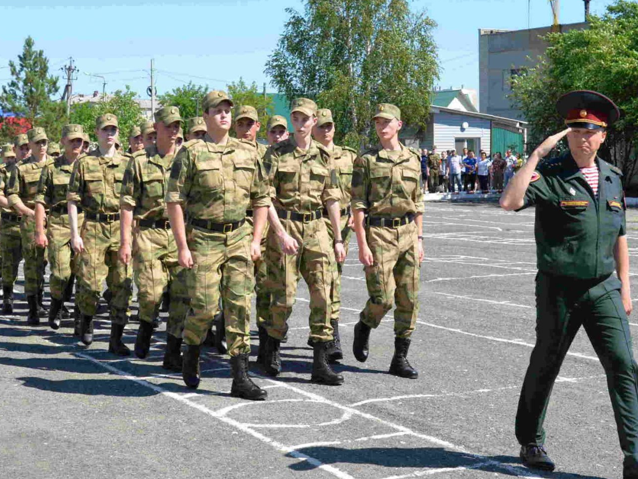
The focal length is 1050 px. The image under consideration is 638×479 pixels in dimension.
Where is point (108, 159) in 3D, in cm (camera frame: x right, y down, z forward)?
(-205, -77, 1015)

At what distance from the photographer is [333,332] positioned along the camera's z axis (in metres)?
8.88

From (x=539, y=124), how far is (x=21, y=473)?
37.8 m

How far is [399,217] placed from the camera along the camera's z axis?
830 centimetres

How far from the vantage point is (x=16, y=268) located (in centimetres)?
1228

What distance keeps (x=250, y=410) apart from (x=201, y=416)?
38 centimetres

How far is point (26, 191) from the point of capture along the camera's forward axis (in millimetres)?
11844

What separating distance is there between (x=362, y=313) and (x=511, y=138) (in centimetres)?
5130

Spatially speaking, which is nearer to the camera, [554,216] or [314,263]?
[554,216]

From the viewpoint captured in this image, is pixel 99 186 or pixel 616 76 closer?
pixel 99 186

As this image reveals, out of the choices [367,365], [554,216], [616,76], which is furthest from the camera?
[616,76]

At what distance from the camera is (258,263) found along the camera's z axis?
8854 millimetres

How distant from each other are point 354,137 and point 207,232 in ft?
146

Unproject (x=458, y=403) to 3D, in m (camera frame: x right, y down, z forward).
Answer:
(1.01, 1.18, 7.53)

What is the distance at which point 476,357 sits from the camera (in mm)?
9342

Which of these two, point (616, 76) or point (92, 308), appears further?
point (616, 76)

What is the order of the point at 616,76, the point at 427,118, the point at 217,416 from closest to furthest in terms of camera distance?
the point at 217,416 → the point at 616,76 → the point at 427,118

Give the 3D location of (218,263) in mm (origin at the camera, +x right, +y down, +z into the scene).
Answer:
(-724, 174, 7557)

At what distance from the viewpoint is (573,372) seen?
8623 millimetres

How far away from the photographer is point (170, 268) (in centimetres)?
942

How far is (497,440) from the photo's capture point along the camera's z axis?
656 centimetres

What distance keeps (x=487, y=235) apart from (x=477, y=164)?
850 inches

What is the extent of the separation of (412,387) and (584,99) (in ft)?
10.6
